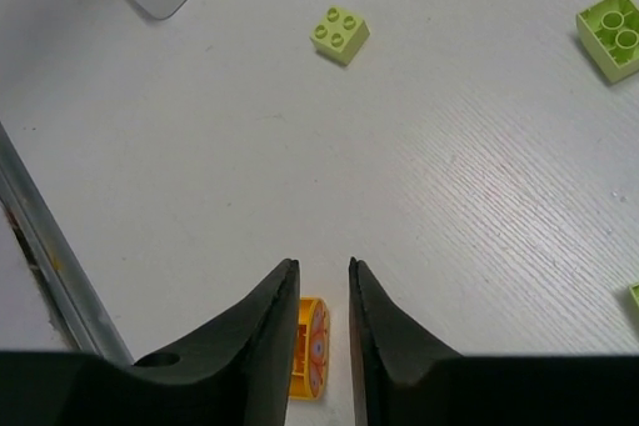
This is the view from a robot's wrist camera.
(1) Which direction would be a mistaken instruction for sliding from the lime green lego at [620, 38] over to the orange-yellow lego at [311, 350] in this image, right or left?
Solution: Right.
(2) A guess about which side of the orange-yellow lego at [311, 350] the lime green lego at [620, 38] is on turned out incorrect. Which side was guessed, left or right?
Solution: Left.
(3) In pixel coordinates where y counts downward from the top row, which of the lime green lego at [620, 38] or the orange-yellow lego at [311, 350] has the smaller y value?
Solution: The lime green lego.
